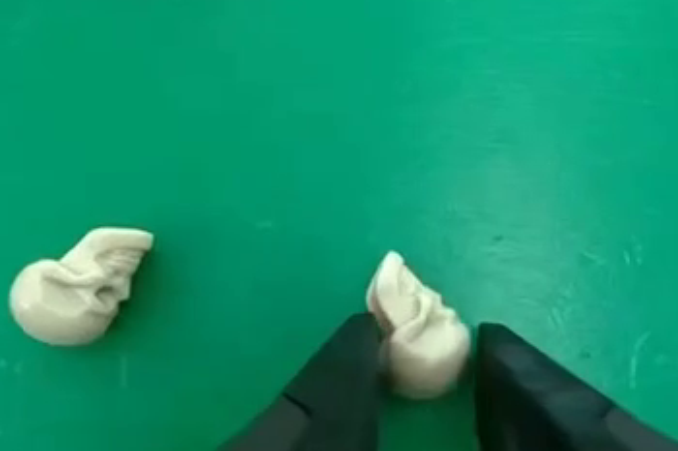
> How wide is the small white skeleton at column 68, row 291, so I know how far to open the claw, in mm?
15 millimetres
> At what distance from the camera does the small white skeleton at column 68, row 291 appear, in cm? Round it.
11 centimetres
